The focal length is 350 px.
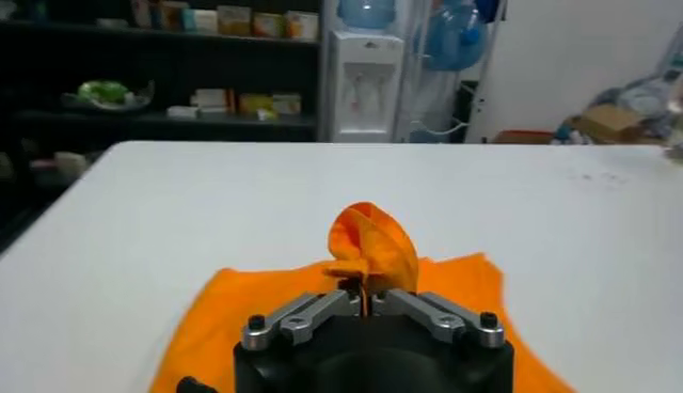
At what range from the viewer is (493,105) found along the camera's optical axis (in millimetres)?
2143

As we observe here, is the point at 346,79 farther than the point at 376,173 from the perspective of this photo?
Yes

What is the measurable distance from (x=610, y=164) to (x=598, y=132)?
1650 mm

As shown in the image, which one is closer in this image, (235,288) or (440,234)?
(235,288)

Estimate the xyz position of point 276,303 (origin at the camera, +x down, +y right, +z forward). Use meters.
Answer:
(0.101, -0.066, 0.340)

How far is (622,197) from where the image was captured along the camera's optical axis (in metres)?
0.592

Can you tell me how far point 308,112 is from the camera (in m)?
1.895

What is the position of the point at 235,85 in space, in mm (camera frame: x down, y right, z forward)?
(-596, -575, 1834)

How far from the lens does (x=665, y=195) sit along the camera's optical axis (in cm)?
60.8

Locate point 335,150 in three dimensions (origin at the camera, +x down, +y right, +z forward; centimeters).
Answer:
(-9.4, -1.8, 66.7)

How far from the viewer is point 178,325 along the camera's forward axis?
311mm

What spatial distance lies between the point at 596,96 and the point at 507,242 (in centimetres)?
234.6

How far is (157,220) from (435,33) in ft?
4.959

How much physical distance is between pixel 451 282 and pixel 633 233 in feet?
1.049

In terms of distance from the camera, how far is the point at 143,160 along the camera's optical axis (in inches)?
22.66

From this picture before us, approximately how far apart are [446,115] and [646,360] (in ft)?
6.434

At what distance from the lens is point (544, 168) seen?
67.0cm

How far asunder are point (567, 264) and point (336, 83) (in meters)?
1.332

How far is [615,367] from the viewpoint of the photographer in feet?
1.009

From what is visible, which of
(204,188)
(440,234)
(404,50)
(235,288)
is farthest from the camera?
(404,50)

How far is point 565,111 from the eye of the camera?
7.335 feet

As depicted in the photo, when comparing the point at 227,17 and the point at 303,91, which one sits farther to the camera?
the point at 303,91

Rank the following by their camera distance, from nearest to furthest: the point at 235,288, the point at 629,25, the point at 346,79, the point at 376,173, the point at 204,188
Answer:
the point at 235,288 < the point at 204,188 < the point at 376,173 < the point at 346,79 < the point at 629,25
